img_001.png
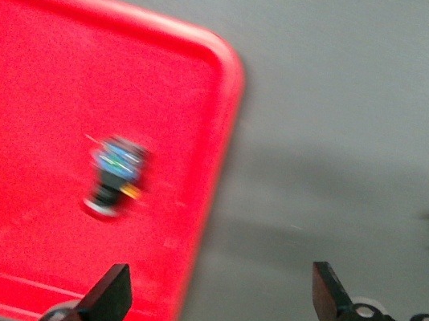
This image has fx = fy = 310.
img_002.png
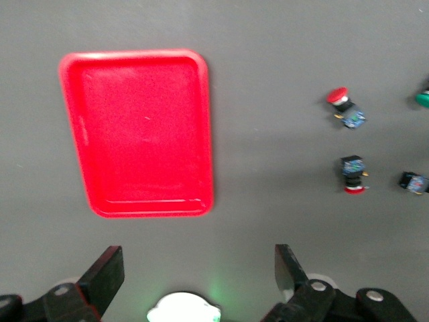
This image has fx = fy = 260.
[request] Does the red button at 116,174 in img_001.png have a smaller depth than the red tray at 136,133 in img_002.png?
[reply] yes
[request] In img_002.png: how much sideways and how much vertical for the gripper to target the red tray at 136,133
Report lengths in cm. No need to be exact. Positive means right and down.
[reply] [-15, -9]
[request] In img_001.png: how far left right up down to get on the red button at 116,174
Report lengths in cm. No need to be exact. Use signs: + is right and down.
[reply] [-11, -4]
